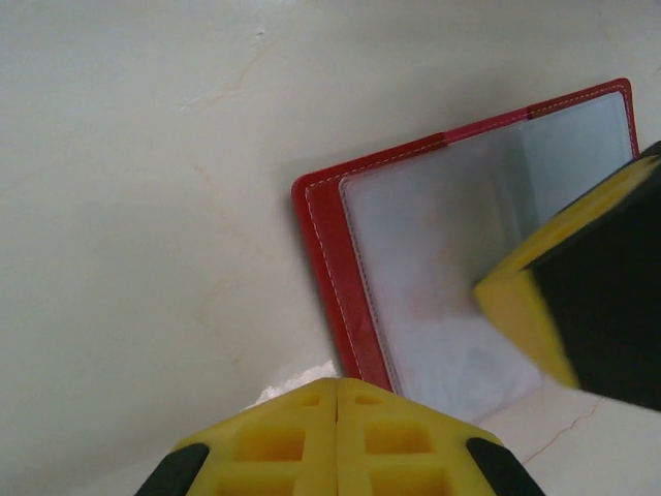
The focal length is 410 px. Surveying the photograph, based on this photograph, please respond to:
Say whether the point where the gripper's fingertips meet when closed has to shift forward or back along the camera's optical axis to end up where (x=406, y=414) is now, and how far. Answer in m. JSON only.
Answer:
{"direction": "back", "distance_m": 0.021}

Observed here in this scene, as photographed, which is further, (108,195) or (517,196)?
(517,196)

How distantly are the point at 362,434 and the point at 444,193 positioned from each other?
96 millimetres

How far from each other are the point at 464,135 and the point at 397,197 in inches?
1.42

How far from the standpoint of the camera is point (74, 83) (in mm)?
98

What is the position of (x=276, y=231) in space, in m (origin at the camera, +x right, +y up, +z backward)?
(-0.016, 0.005, -0.119)

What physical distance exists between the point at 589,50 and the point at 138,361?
0.205m

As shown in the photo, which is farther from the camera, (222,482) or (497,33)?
(497,33)

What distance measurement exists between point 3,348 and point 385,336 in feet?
0.339

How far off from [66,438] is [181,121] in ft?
0.281

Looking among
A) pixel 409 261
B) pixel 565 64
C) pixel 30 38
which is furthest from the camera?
pixel 565 64

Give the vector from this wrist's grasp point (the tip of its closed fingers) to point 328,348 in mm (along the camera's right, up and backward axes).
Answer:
(-2, 3, -34)

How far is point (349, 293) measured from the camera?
0.129 metres

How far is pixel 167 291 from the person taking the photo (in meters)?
0.108

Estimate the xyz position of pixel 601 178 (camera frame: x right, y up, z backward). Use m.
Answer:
(0.117, 0.030, -0.174)

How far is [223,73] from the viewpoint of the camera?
112 millimetres

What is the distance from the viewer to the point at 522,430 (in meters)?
0.163

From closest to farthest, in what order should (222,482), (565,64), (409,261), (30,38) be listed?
(222,482) < (30,38) < (409,261) < (565,64)

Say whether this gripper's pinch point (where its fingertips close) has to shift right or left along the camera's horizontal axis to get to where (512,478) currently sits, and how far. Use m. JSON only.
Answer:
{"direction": "right", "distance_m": 0.023}

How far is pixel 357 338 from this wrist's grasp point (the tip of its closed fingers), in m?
0.038

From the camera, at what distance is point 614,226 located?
8.7 cm

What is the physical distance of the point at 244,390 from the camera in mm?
117

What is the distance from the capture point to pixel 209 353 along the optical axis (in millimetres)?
113

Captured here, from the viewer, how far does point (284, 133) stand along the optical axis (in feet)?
0.391

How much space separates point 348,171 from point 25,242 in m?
0.087

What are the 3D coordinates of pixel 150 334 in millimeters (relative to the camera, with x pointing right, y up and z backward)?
(-48, -23, -107)

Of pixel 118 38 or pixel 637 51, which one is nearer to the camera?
pixel 118 38
